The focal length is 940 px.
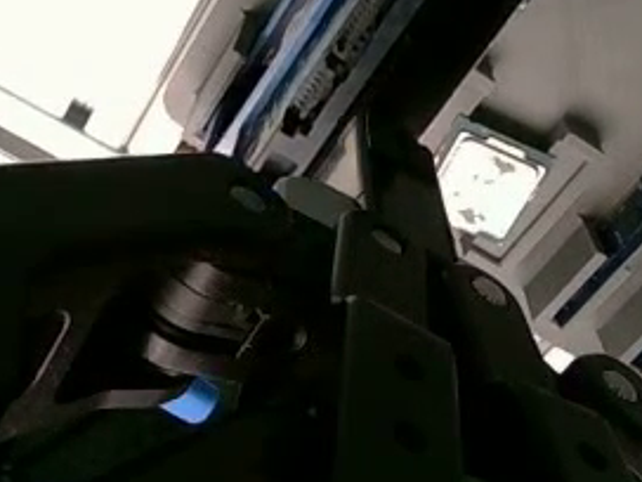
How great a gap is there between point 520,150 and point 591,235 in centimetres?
4.2

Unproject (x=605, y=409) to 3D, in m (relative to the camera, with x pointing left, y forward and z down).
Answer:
(-0.036, 0.118, 0.021)

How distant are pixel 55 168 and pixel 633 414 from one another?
7.6cm

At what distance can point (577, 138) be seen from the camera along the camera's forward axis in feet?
1.022

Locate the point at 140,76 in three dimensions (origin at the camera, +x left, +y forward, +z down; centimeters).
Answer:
(6.3, 32.4, -5.7)

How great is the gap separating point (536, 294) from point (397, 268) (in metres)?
0.231

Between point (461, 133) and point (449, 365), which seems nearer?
point (449, 365)

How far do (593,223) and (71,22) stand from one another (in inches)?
7.71

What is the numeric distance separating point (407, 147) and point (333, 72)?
1.8 centimetres

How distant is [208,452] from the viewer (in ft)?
0.272

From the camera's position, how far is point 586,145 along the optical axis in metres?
0.312

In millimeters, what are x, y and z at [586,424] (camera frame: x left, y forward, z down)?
(-29, 102, 20)

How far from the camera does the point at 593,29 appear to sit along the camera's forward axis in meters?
0.305

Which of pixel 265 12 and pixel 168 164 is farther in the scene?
pixel 265 12

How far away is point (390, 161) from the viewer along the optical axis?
151 millimetres

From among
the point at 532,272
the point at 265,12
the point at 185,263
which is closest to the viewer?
the point at 185,263

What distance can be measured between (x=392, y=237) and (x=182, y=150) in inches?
8.86

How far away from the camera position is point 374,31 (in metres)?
0.156

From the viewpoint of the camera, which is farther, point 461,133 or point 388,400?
point 461,133

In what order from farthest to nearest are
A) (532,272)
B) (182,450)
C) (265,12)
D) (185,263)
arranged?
1. (532,272)
2. (265,12)
3. (185,263)
4. (182,450)

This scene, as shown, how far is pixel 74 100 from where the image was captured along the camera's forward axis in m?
0.330

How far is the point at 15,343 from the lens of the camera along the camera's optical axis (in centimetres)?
7.7

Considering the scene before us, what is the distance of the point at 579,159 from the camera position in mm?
318
